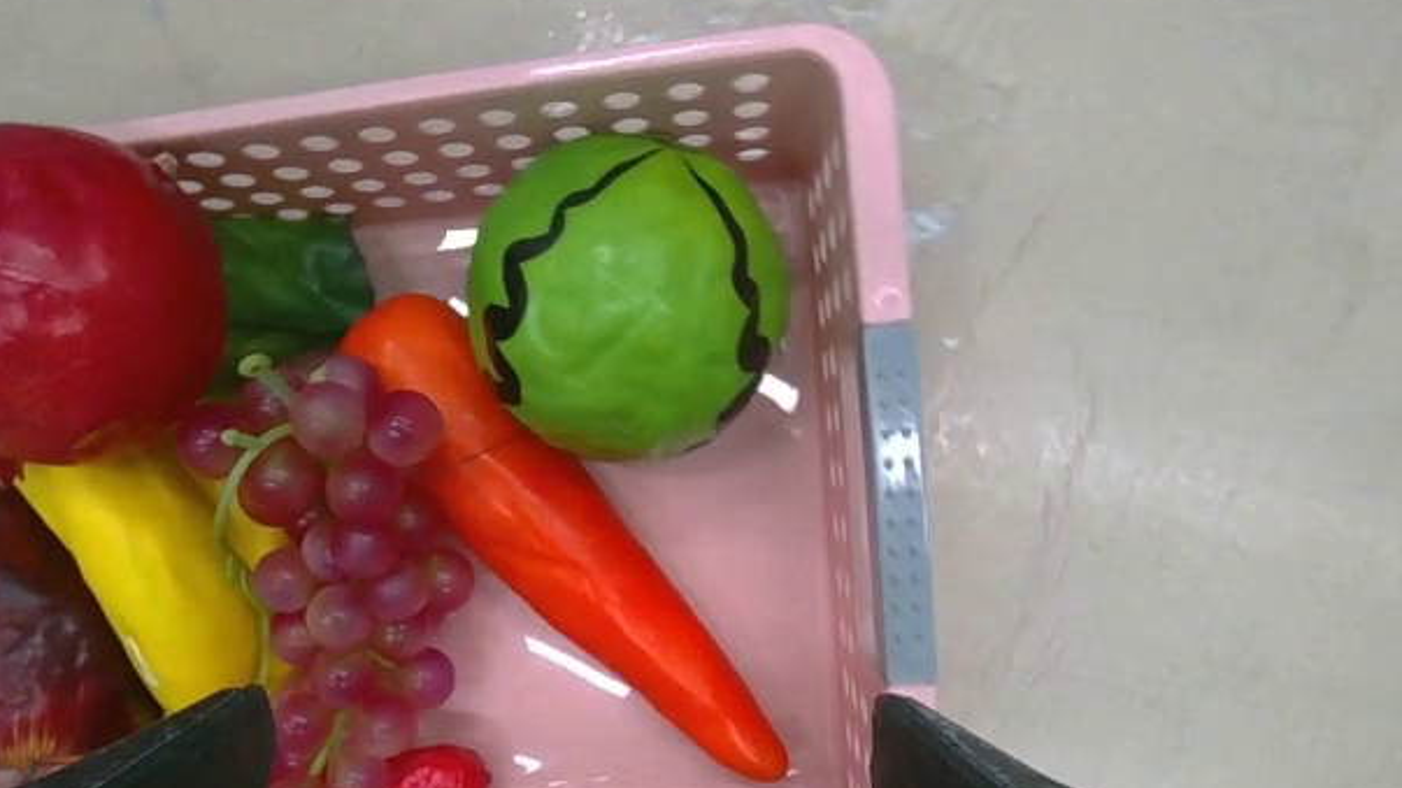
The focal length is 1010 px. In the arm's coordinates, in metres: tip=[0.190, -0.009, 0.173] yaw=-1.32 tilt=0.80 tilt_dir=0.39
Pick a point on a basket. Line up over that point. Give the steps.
Basket: pixel (891, 519)
Spot straight below the gripper: (659, 611)
Gap right in the image ~ 0.055 m
Gap up in the image ~ 0.027 m
Image right, in the arm's axes = (cos(yaw), sin(yaw)) = (cos(-1.32), sin(-1.32)) = (0.248, -0.969)
Image up, in the arm's axes = (-sin(yaw), cos(yaw)) = (0.969, 0.248)
Move = gap right * image right + gap up * image up = 0.055 * (0.248, -0.969) + 0.027 * (0.969, 0.248) = (0.040, -0.047) m
New position = tip + move = (0.190, -0.009) + (0.040, -0.047) = (0.230, -0.056) m
Length of the move = sqrt(0.040**2 + (-0.047)**2) = 0.062 m
Already lined up (within 0.02 m)? 0.062 >= 0.02, so no
